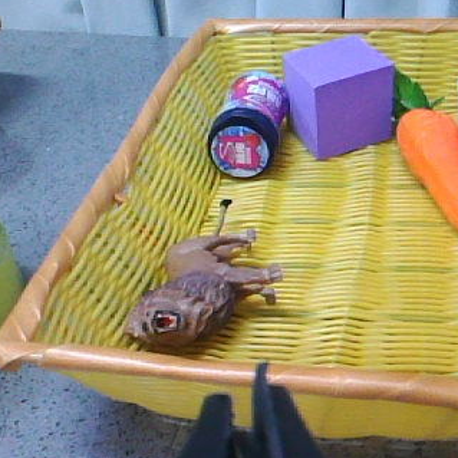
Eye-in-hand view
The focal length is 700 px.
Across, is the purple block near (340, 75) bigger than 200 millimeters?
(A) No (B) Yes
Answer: (A) No
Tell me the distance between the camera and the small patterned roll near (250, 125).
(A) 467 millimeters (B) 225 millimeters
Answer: (A) 467 millimeters
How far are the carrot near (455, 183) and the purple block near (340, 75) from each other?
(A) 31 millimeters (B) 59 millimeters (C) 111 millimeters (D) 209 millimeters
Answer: (C) 111 millimeters
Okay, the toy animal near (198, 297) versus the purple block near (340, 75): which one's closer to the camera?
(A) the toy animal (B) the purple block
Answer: (A) the toy animal
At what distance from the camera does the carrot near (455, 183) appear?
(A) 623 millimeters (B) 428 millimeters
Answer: (B) 428 millimeters
